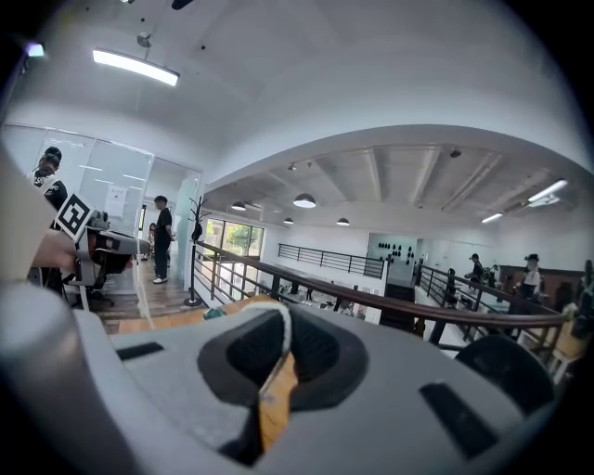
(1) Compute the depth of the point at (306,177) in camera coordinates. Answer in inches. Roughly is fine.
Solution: 185in
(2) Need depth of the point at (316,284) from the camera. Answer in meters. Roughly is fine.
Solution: 1.01m
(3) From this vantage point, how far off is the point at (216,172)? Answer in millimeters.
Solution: 2266mm
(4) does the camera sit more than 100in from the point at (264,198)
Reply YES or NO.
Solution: YES
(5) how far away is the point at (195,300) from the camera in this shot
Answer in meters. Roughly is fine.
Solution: 2.02m
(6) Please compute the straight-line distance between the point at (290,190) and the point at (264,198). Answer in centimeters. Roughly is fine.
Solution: 140cm
